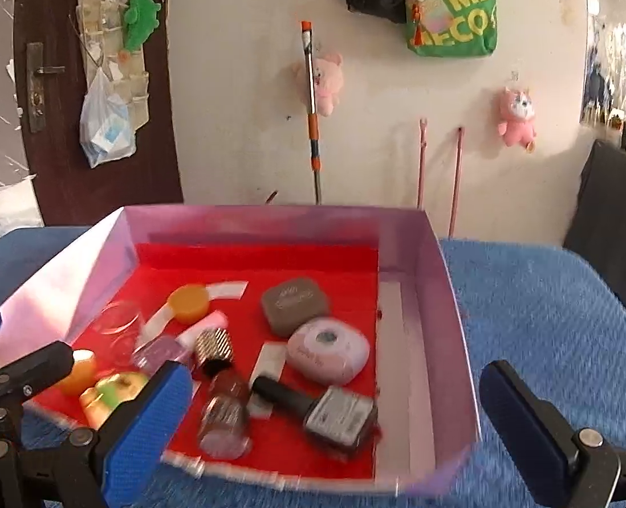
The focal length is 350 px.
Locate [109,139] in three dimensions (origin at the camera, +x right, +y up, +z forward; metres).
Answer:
(-0.613, 0.345, 0.882)

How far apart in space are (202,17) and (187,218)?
1.287 metres

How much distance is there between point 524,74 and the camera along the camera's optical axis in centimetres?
103.6

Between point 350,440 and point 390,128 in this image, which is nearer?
point 350,440

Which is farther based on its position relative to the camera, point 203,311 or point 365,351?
point 203,311

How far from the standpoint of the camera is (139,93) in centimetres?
108.3

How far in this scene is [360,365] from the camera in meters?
0.211

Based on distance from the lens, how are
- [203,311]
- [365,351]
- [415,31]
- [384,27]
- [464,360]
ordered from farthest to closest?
[384,27], [415,31], [203,311], [365,351], [464,360]

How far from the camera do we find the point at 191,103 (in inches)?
53.15

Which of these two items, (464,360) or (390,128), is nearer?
(464,360)

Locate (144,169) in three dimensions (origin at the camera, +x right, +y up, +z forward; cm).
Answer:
(-67.5, 33.9, 125.6)

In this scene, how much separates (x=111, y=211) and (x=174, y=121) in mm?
549

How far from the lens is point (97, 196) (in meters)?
0.996

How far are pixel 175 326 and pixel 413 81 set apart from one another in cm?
122.6

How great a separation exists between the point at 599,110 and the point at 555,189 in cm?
43.0

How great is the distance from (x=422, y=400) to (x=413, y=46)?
114.8 centimetres

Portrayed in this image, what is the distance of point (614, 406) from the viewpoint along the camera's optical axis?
161mm

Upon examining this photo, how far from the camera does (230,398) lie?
0.600 ft

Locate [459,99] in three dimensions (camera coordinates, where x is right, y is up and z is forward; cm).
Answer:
(54.3, 59.1, 114.7)

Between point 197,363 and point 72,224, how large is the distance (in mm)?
946

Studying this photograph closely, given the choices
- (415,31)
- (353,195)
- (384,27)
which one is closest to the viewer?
(415,31)

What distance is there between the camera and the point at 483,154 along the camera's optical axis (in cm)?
122.7

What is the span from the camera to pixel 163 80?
4.126ft
